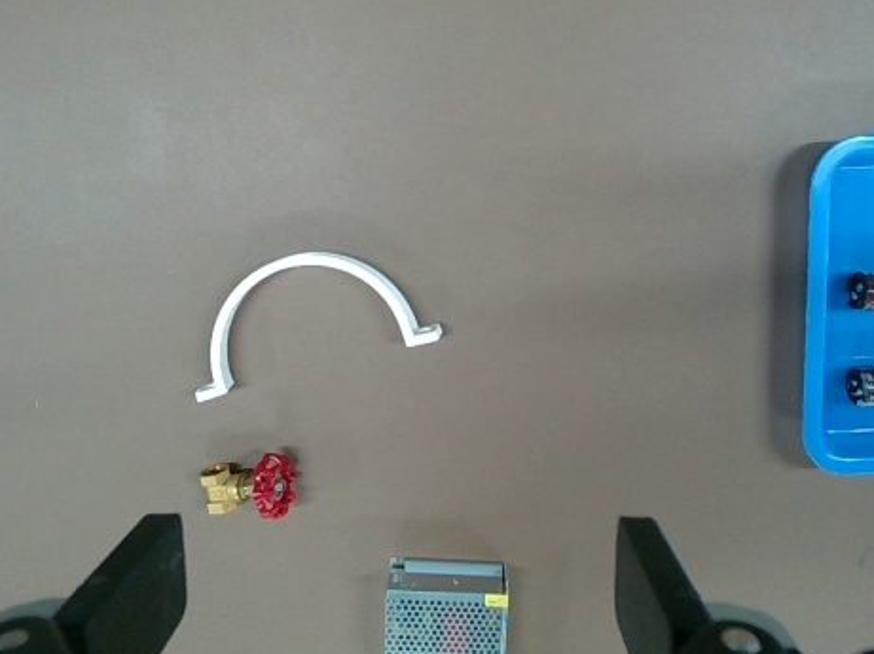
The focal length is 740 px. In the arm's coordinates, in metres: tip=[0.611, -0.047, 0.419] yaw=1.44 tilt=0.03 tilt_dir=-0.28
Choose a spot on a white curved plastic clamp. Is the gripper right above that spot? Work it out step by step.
White curved plastic clamp: pixel (416, 336)
Where the gripper would land: (436, 292)
Offset right in the image ≈ -0.015 m
Offset up in the image ≈ -0.031 m
Image right, in the arm's axes = (cos(yaw), sin(yaw)) = (cos(1.44), sin(1.44)) = (0.130, 0.991)
Image up, in the arm's axes = (-sin(yaw), cos(yaw)) = (-0.991, 0.130)
Move = offset right × image right + offset up × image up = -0.015 × (0.130, 0.991) + (-0.031) × (-0.991, 0.130) = (0.029, -0.019) m
Target = tip + move = (0.611, -0.047) + (0.029, -0.019) = (0.640, -0.066) m
Length of the move = √(0.029² + (-0.019)²) = 0.035 m
Lined up (within 0.02 m)? 0.035 ≥ 0.02, so no
